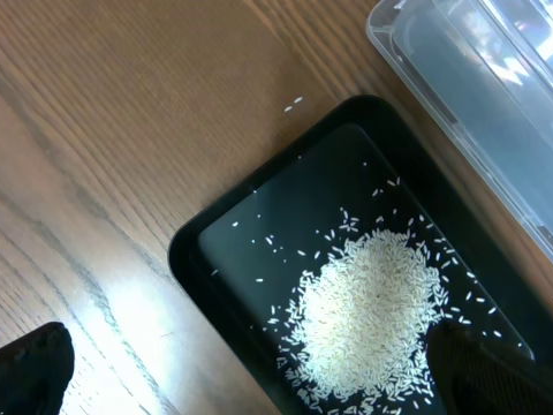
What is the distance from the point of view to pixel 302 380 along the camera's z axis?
28.6 cm

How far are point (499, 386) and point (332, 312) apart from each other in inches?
8.81

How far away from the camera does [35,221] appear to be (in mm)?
268

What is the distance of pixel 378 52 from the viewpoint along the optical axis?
300 millimetres

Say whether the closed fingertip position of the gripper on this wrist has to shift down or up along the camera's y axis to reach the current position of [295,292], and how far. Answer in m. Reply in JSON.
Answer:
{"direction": "down", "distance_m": 0.030}

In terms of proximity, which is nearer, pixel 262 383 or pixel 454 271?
pixel 262 383

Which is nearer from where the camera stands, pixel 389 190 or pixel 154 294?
pixel 154 294

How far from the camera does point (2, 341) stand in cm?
26.3

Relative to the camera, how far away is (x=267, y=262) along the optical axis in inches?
11.21

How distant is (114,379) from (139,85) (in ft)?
0.736

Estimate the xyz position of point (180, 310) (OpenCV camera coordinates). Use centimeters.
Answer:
(-7.3, 7.8, 27.9)

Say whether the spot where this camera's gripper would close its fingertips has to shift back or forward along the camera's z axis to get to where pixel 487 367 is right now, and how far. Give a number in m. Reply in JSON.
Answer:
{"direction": "back", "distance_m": 0.021}

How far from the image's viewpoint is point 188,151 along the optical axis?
282 millimetres

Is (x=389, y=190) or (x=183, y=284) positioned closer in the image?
(x=183, y=284)

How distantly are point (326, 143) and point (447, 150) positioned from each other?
0.318ft

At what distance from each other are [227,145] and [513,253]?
24.1cm

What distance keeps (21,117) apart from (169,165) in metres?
0.119

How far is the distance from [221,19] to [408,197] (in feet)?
0.659

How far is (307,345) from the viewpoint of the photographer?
287mm

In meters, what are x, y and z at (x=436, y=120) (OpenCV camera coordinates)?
(0.124, -0.068, 0.303)

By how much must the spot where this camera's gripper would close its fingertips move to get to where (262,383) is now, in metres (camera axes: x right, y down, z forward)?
(-0.003, 0.096, 0.181)

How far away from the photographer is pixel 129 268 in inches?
10.82

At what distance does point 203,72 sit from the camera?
0.285 m

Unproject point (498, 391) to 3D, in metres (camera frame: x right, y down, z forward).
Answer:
(0.040, 0.033, 0.070)

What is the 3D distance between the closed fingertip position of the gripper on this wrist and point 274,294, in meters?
0.193
